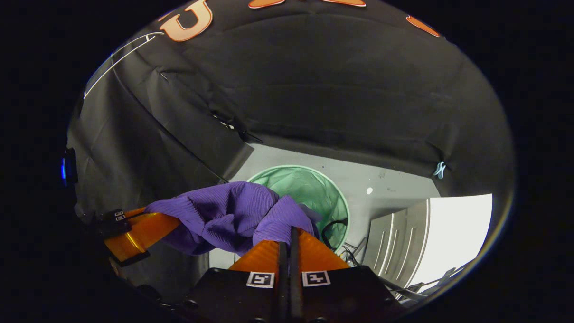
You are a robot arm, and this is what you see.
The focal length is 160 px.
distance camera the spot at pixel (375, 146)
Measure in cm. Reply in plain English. The distance between the lens and the spot at pixel (375, 146) is 75.4 centimeters.
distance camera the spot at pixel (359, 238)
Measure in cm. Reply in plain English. The distance between the lens and the spot at pixel (359, 238) is 64.7 centimeters.
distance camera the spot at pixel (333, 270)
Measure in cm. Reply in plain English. The distance between the lens and the spot at pixel (333, 270) is 6.3 centimeters.
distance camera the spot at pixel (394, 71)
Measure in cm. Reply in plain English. The distance between the lens and the spot at pixel (394, 71) is 33.7 centimeters.
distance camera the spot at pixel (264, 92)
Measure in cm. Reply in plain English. The distance between the lens and the spot at pixel (264, 92) is 61.2 centimeters.
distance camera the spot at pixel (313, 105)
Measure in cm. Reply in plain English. The distance between the lens and the spot at pixel (313, 105) is 62.4 centimeters.
